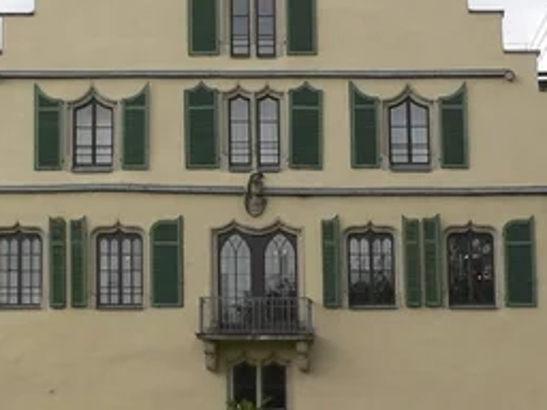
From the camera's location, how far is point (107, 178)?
37196mm

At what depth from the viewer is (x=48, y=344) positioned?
36.7 m

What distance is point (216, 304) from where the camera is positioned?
3667 cm

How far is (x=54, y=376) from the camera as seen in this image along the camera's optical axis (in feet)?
120

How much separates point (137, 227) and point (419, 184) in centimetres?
581

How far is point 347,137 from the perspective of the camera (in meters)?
37.3

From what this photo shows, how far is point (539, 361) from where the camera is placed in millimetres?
36643

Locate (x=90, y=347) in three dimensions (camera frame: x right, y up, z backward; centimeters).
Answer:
(-366, -284, -3666)

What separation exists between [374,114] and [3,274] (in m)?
8.23

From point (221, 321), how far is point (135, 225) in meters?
2.63

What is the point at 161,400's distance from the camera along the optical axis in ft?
120

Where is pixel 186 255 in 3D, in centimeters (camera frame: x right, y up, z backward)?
(-175, -102, -3697)

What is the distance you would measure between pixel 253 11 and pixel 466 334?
7971mm

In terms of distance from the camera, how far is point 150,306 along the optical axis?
36828mm

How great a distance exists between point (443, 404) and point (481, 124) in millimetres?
5773

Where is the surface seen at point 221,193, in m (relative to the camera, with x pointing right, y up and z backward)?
(-1.06, 0.24, -37.11)

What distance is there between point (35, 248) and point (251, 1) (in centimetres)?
677

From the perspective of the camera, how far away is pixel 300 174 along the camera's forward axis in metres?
37.2
